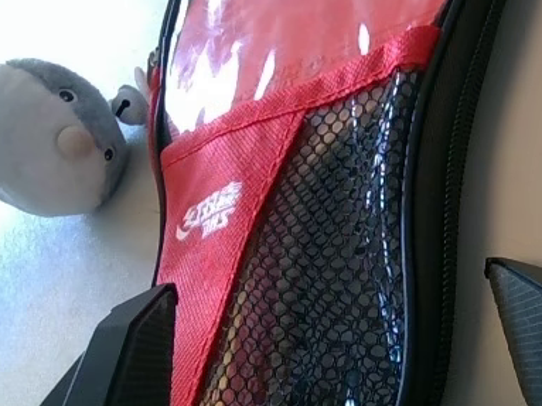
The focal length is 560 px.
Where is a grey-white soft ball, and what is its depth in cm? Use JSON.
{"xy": [44, 135], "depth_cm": 24.9}
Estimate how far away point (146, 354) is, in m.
0.10
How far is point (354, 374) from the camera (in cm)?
14.0
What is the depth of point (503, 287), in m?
0.13
